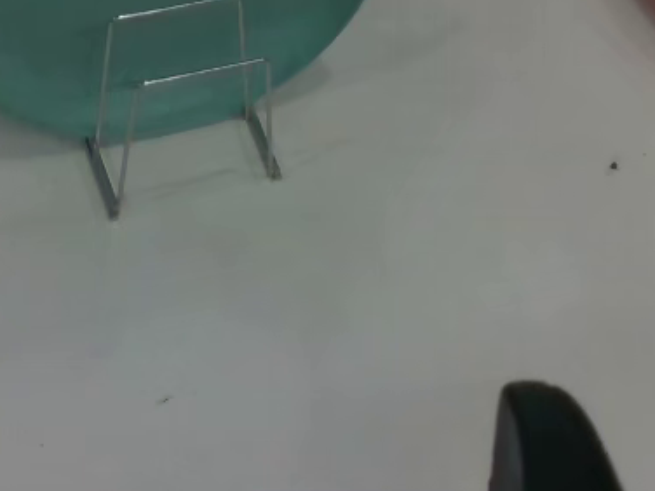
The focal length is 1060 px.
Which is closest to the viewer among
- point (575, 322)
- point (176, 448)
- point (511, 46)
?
point (176, 448)

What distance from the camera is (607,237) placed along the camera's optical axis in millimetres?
552

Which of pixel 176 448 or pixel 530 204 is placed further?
pixel 530 204

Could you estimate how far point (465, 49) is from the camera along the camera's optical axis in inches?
23.33

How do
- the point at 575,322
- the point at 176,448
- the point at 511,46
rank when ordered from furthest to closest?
1. the point at 511,46
2. the point at 575,322
3. the point at 176,448

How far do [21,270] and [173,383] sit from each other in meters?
0.091

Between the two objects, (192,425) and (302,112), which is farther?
(302,112)

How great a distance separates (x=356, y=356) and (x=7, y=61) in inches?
8.25

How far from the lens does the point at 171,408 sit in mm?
480

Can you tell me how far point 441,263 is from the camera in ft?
1.746

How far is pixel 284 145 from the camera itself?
1.801 ft

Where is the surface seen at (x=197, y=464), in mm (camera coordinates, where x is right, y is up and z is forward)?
(-57, -97, 471)

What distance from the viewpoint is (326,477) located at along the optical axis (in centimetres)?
47.7

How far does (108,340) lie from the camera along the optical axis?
0.490 m

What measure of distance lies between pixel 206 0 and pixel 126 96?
67 millimetres

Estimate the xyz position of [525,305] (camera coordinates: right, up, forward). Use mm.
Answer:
(96, -29, 528)

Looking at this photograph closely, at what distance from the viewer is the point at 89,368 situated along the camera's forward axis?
0.482 m

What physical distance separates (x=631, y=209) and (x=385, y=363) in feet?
0.520

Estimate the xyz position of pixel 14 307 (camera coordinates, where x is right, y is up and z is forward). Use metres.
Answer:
(-0.145, -0.029, 0.489)

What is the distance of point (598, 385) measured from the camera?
51.6 cm

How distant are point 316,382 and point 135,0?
0.631 feet

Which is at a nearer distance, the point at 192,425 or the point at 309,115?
the point at 192,425

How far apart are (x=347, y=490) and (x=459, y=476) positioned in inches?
2.01
